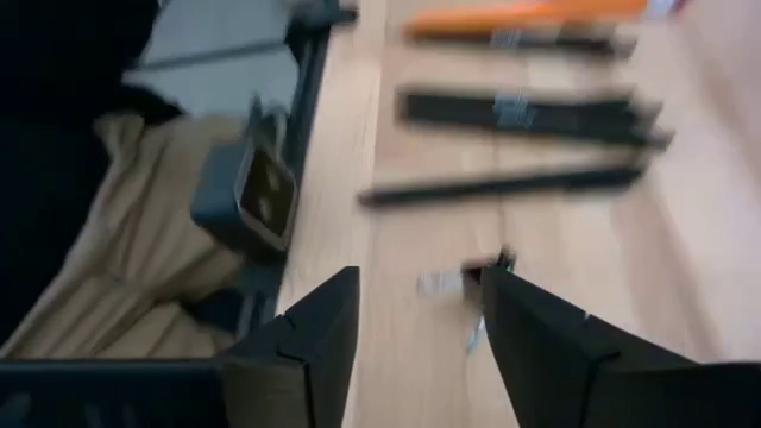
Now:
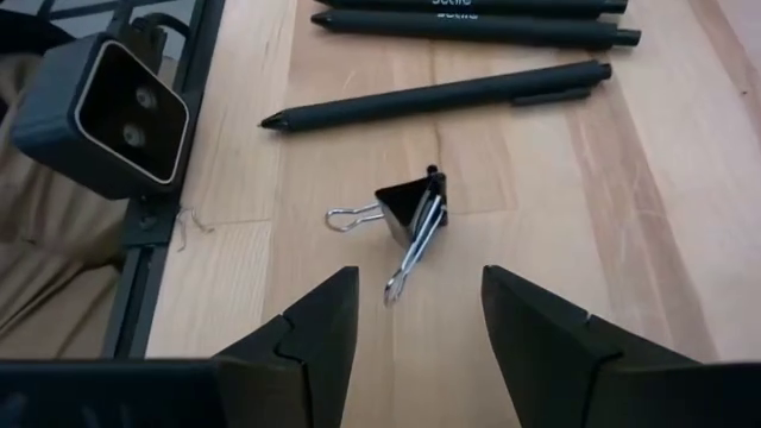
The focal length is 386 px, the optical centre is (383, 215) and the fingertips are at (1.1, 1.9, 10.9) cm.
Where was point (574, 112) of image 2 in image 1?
[618, 197]
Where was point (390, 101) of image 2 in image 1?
[462, 184]
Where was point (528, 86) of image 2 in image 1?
[577, 178]
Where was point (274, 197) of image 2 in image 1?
[366, 261]
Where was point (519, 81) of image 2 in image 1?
[571, 171]
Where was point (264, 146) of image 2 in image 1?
[356, 217]
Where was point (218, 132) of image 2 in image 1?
[316, 201]
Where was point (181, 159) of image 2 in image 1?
[290, 225]
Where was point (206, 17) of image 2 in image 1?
[304, 104]
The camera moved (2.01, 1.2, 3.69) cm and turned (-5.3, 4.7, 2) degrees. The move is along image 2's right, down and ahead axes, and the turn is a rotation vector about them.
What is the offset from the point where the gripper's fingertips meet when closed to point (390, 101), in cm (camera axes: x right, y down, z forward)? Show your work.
Match in image 1: (462, 184)
Lens distortion: small
With the camera's turn undone = (462, 184) rotated by (5.3, -4.7, -2) degrees = (428, 146)
Parallax in y = 146 - 101 = 45 px
Pixels from centre = 146 - 215 = -69 px
Depth = (focal length * move down - pixels from centre * move ahead) / parallax = (386 * 1.2 - (-69) * 3.69) / 45 = (463.2 - (-254.61)) / 45 = 717.81 / 45 = 16.0 cm
Right of the camera = (x - centre x) * depth / focal length = (390 - 383) * 16.0 / 386 = 0.3 cm
Down from the camera = (y - centre y) * depth / focal length = (101 - 215) * 16.0 / 386 = -4.7 cm
Offset = (right, down, depth) - fingertips = (0.3, -4.7, 16.0) - (1.1, 1.9, 10.9) = (-0.8, -6.6, 5.1) cm
Would closing now pinch that exact spot? no
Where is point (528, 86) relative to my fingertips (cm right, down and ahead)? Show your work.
Match in image 1: (577, 178)
Lens distortion: small
With the camera's turn undone = (577, 178) rotated by (5.3, -4.7, -2) degrees = (539, 137)
Parallax in y = 137 - 86 = 51 px
Pixels from centre = 137 - 215 = -78 px
Depth = (focal length * move down - pixels from centre * move ahead) / parallax = (386 * 1.2 - (-78) * 3.69) / 51 = (463.2 - (-287.82)) / 51 = 751.02 / 51 = 14.7 cm
Right of the camera = (x - centre x) * depth / focal length = (528 - 383) * 14.7 / 386 = 5.5 cm
Down from the camera = (y - centre y) * depth / focal length = (86 - 215) * 14.7 / 386 = -4.9 cm
Offset = (right, down, depth) - fingertips = (5.5, -4.9, 14.7) - (1.1, 1.9, 10.9) = (4.4, -6.8, 3.8) cm
Would closing now pinch that exact spot? no
